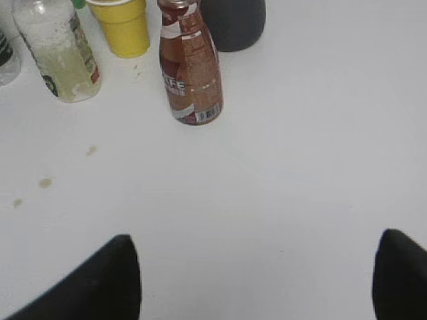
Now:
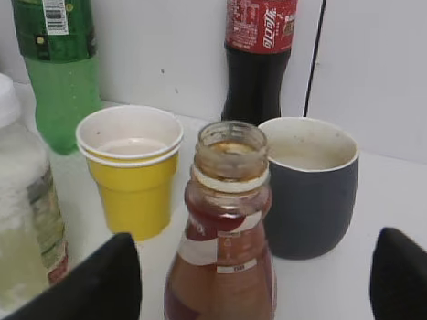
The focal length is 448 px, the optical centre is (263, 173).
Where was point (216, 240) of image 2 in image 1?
[178, 22]
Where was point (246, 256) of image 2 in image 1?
[194, 29]
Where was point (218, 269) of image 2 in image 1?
[183, 37]
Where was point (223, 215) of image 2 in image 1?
[178, 7]
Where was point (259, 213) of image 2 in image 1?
[195, 3]
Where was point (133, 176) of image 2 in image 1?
[122, 11]
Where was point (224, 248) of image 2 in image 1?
[183, 25]
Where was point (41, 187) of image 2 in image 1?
[75, 21]
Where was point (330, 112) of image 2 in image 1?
out of view
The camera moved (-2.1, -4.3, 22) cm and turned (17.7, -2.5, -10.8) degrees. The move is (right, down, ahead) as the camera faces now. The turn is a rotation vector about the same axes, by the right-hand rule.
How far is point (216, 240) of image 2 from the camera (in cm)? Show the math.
Same point in image 1: (178, 22)
Lens distortion: small
With the camera's turn undone = (178, 22) rotated by (-17.7, 2.5, 10.8) degrees = (218, 155)
Disparity in y = 155 - 240 = -85 px
Pixels from centre = 155 - 173 = -18 px
Depth = (focal length * move down - pixels from centre * move ahead) / disparity = (448 * (-4.3) - (-18) * 22) / (-85) = (-1926.4 - (-396)) / (-85) = -1530.4 / (-85) = 18.0 cm
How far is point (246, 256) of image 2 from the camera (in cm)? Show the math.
Same point in image 1: (194, 29)
Lens distortion: small
With the camera's turn undone = (194, 29) rotated by (-17.7, 2.5, 10.8) degrees = (231, 164)
Disparity in y = 164 - 256 = -92 px
Pixels from centre = 164 - 173 = -9 px
Depth = (focal length * move down - pixels from centre * move ahead) / disparity = (448 * (-4.3) - (-9) * 22) / (-92) = (-1926.4 - (-198)) / (-92) = -1728.4 / (-92) = 18.8 cm
